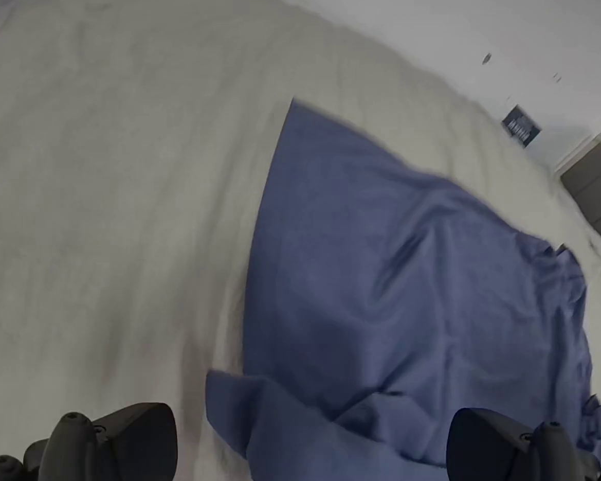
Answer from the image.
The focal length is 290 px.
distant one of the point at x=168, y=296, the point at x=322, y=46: the point at x=322, y=46
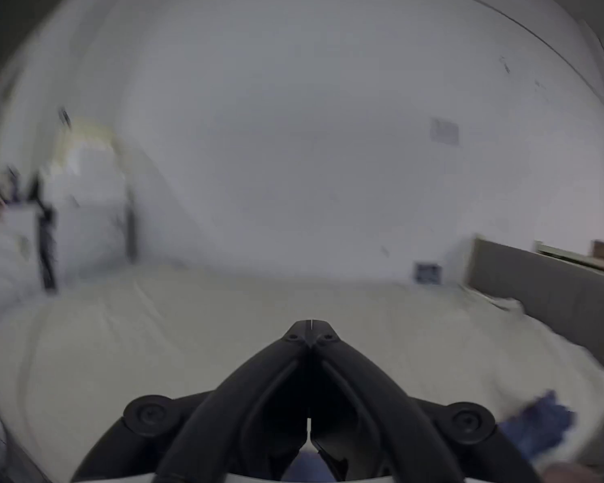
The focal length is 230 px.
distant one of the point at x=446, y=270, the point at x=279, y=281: the point at x=446, y=270
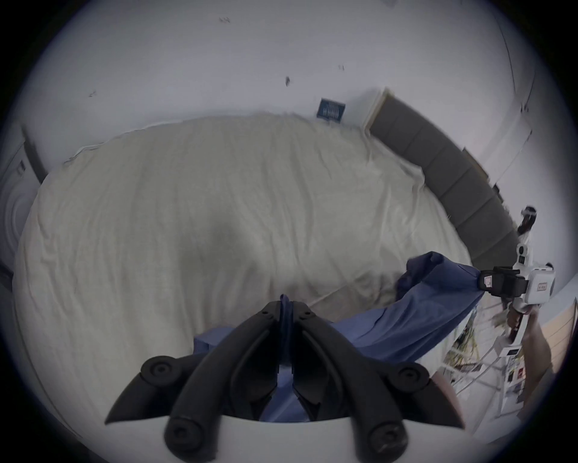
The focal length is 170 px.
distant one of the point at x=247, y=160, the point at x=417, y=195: the point at x=417, y=195
